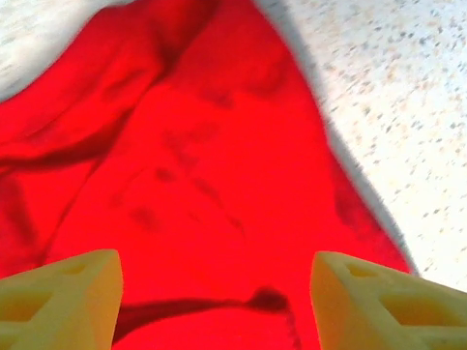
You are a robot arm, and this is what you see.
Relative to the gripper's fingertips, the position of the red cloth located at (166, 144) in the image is higher.
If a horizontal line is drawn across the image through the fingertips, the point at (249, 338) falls below it.
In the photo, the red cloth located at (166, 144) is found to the left of the gripper.
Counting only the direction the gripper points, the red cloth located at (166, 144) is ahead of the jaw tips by 9.4 centimeters.
